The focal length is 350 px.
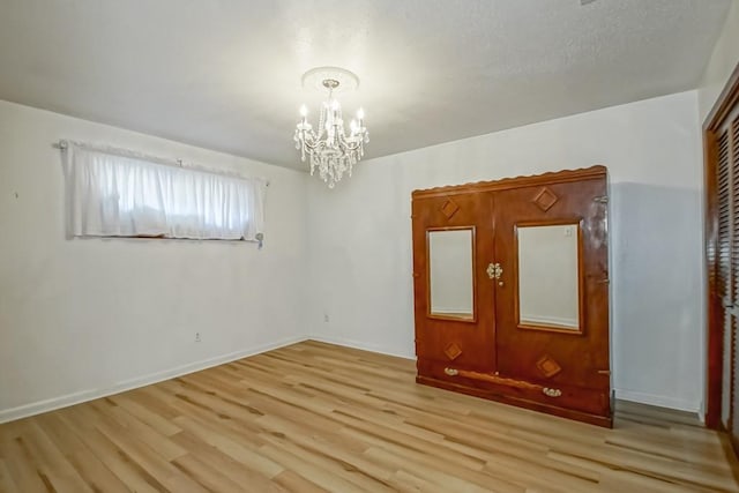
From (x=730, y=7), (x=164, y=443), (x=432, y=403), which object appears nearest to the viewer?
(x=730, y=7)

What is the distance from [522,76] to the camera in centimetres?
237

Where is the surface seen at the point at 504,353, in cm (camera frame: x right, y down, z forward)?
(109, 87, 280)

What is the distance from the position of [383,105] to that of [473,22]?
3.71ft

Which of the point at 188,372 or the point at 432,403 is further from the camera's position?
the point at 188,372

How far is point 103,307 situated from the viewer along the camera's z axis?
3107 mm

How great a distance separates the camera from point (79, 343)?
297 cm

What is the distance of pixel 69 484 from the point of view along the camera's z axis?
1899 millimetres

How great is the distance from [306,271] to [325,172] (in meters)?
2.63

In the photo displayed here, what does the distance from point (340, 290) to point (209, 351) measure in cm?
173

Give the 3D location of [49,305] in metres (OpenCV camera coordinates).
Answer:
(-2.60, 0.48, 2.82)

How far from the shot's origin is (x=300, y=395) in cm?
304

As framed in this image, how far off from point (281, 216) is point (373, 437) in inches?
126

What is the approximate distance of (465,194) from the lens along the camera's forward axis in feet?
9.87

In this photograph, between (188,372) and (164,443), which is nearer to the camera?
(164,443)

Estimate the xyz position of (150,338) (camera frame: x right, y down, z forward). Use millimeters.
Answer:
(-2150, 907, 3416)

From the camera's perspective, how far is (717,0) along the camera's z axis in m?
1.64

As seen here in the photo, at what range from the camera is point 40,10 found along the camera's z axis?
1.66 m

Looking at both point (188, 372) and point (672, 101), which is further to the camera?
point (188, 372)

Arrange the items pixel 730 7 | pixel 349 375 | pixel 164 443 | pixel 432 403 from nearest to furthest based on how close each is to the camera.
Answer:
pixel 730 7 → pixel 164 443 → pixel 432 403 → pixel 349 375

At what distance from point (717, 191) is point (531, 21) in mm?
1730

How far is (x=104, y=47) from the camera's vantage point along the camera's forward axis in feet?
6.45

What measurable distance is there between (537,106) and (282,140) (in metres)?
2.43
